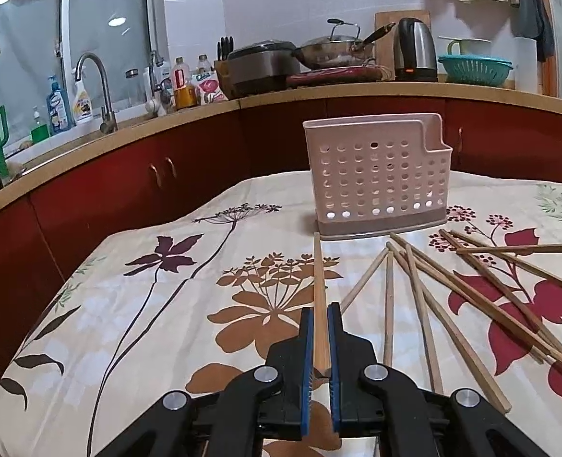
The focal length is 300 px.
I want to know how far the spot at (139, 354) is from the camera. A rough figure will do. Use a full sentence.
Judging by eye, the spot at (139, 354) is 244 millimetres from the camera.

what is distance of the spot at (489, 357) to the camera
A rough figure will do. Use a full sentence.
Seen from the camera, the spot at (489, 357) lies at a depth of 171 millimetres.

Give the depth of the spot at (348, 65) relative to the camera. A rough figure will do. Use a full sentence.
The spot at (348, 65) appears at a camera distance of 954 millimetres.

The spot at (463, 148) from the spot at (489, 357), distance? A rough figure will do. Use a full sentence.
A straight line from the spot at (463, 148) to the spot at (489, 357) would be 667 millimetres long.

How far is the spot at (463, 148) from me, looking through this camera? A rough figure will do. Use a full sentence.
In camera coordinates, the spot at (463, 148) has a depth of 657 millimetres.

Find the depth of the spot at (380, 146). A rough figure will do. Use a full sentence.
The scene depth at the spot at (380, 146) is 313 millimetres.

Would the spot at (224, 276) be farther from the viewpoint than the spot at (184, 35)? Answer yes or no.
no

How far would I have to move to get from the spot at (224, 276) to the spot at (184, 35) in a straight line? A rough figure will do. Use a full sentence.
The straight-line distance between the spot at (224, 276) and the spot at (184, 35) is 1580 millimetres.

